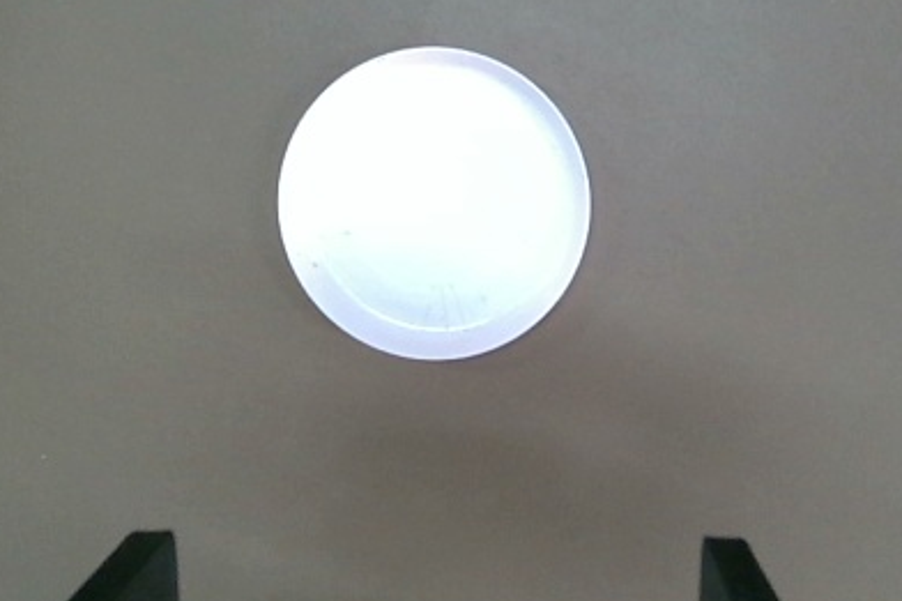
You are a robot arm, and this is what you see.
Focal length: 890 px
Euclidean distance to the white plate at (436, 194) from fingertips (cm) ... 38.9
